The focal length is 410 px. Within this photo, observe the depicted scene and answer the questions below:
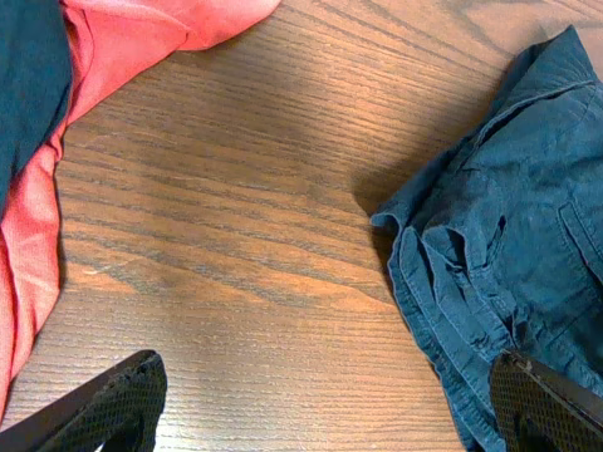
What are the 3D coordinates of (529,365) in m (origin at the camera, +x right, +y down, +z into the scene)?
(0.045, 0.028, 0.077)

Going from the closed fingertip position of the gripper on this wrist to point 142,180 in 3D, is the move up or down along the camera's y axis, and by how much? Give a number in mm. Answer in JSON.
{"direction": "up", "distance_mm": 60}

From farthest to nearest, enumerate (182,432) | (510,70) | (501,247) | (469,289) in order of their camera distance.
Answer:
(510,70), (501,247), (469,289), (182,432)

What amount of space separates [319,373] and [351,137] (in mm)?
156

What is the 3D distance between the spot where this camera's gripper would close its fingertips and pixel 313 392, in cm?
16.3

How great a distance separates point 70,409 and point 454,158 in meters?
0.26

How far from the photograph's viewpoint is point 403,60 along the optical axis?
0.30 metres

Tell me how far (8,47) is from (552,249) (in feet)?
1.13

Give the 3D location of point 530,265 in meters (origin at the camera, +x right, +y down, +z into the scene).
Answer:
(0.161, 0.028, 0.275)

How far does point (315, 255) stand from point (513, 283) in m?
0.14

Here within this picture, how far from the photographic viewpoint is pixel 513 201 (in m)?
0.27

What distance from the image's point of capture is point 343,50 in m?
0.29

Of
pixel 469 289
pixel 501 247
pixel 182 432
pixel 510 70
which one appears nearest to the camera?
pixel 182 432

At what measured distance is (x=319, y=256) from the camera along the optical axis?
10.22 inches

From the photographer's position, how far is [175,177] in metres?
0.24

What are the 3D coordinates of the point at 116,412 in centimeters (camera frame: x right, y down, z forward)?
(-3.4, 3.5, 7.7)

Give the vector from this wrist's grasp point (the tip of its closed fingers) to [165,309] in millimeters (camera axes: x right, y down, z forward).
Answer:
(-81, 12, 136)

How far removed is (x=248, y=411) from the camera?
9.18 inches

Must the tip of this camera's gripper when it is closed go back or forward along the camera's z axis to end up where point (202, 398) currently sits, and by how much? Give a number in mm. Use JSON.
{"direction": "forward", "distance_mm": 133}

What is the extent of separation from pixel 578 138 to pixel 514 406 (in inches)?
10.75

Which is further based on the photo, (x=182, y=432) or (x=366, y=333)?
(x=366, y=333)

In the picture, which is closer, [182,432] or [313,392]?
[182,432]

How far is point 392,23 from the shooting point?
0.30 metres

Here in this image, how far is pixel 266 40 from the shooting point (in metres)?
0.28

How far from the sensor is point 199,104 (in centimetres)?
25.6

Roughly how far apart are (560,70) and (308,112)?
0.20 m
